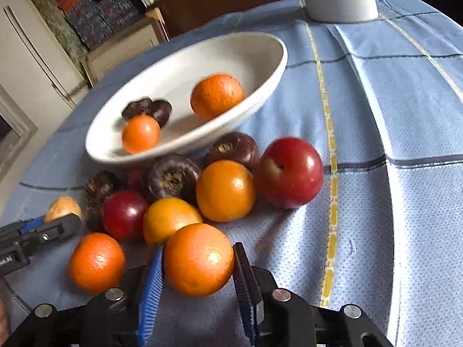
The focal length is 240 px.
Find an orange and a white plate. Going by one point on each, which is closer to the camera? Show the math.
Orange: pixel (198, 261), depth ≈ 10.5 cm
White plate: pixel (255, 58), depth ≈ 26.3 cm
Depths: 10.5 < 26.3
Answer: orange
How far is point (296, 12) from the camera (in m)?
0.37
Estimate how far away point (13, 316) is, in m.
0.19
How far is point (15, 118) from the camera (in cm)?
107.7
